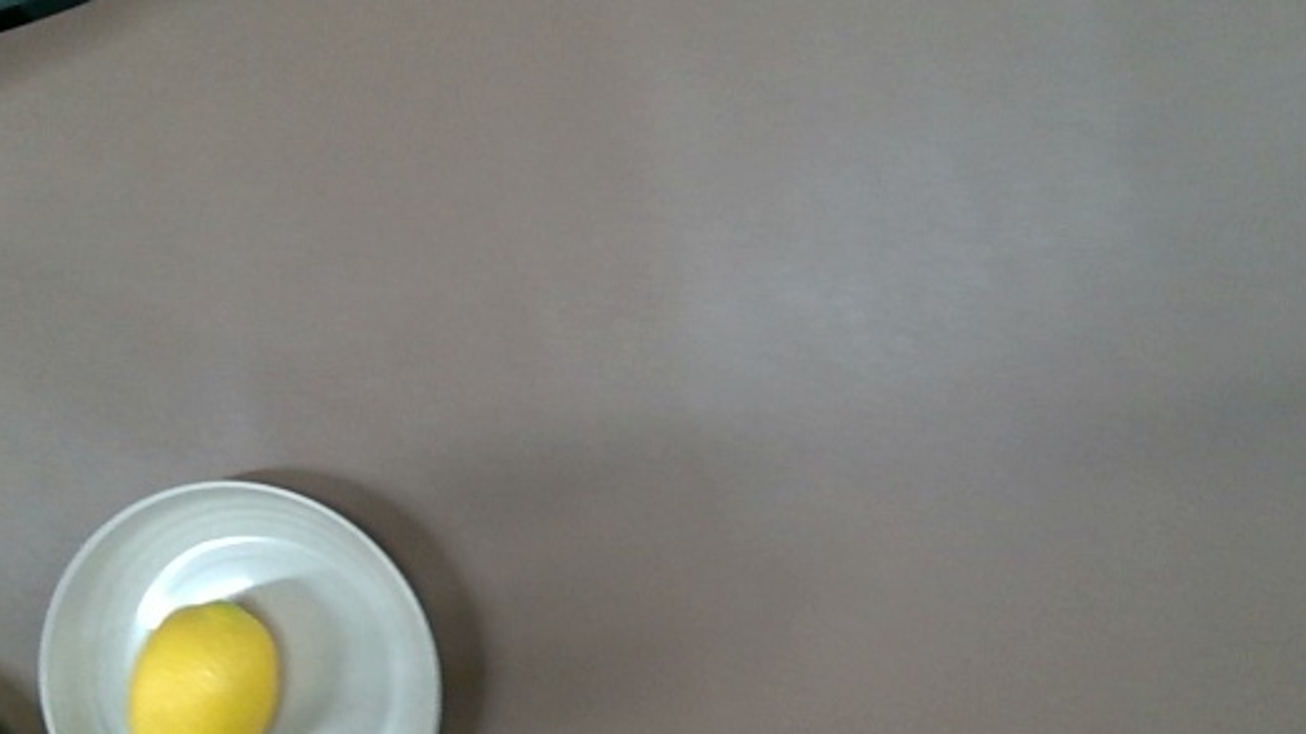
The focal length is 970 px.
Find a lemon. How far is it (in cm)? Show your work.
Position in the image: (206, 677)
Edges: (131, 691), (278, 691)
Size in pixels = 278 - 131 = 147 px
Actual size ≈ 6.4 cm
Depth = focal length · actual size / size in pixels = 970 · 6.4 / 147 = 42.2 cm
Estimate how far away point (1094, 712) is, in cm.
45.6
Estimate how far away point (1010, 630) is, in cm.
45.6
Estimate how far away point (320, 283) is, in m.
0.473
